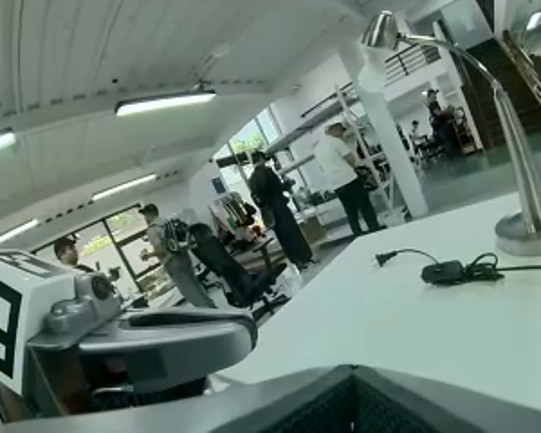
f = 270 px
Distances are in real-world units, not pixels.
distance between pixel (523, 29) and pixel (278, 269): 6.73 meters
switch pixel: (444, 273)
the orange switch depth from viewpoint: orange switch not found
